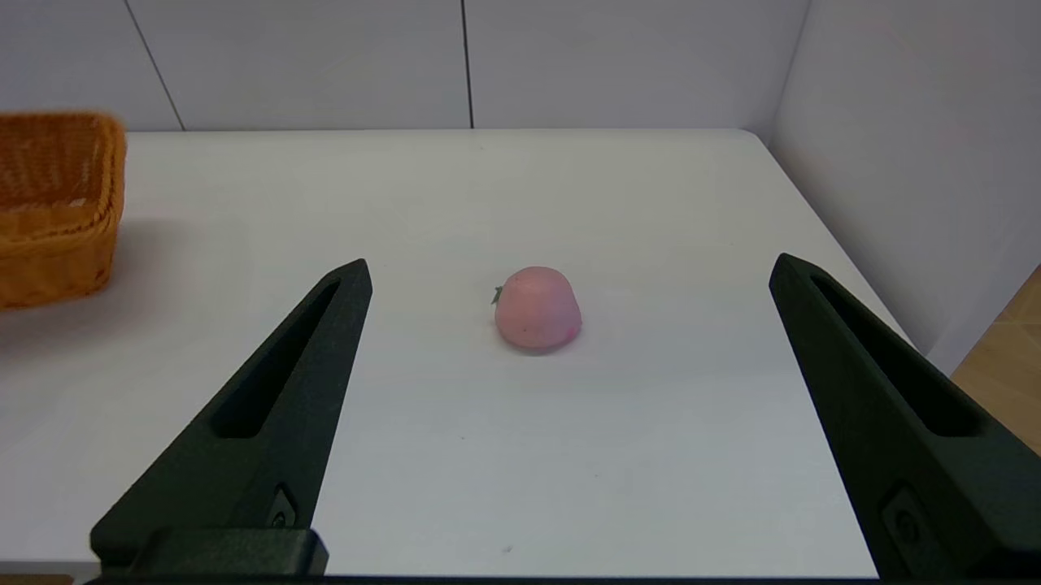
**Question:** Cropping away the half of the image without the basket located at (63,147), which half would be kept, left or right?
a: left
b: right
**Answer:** a: left

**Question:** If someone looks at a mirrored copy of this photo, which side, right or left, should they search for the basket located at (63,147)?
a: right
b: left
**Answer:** a: right

